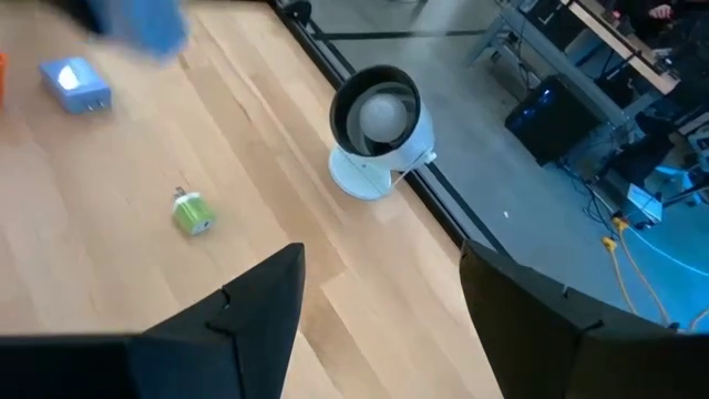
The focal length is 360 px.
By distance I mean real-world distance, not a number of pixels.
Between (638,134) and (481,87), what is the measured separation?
1336mm

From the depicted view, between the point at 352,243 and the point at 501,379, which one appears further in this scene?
the point at 352,243

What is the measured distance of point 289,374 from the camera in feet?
1.158

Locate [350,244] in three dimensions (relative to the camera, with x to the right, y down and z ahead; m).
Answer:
(-0.003, 0.063, 0.474)

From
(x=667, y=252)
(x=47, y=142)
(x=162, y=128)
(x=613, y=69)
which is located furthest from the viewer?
(x=667, y=252)

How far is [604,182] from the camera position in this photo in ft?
9.404

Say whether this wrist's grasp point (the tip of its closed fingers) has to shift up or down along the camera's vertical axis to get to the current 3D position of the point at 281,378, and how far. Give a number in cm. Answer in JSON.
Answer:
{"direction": "down", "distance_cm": 2.5}

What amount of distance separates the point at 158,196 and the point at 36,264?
0.394ft

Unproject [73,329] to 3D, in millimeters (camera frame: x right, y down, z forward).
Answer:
(-234, 112, 299)

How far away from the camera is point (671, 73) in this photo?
2.372 meters

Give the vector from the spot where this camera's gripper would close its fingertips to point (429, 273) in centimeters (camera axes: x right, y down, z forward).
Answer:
(9.7, 8.9, 39.7)

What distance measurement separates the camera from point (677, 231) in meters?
3.141

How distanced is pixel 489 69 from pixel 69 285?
364.1 centimetres

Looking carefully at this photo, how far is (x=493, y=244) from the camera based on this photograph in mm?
1983

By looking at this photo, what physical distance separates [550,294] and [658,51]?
3388 millimetres

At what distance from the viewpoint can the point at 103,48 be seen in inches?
18.60

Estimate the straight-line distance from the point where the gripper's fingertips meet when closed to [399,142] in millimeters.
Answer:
326

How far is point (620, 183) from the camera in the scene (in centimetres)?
285.8

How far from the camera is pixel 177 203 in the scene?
1.223ft

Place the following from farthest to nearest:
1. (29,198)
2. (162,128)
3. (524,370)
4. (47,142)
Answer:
(162,128), (47,142), (29,198), (524,370)

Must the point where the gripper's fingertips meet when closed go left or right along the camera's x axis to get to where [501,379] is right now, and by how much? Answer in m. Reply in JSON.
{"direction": "right", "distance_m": 0.024}

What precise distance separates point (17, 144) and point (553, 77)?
2.982 m

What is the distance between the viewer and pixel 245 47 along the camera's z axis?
60.4 cm

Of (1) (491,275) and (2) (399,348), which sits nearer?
(1) (491,275)

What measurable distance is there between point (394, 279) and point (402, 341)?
78mm

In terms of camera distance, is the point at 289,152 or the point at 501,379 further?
the point at 289,152

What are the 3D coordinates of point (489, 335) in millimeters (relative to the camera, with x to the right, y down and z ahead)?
(34, 34, 89)
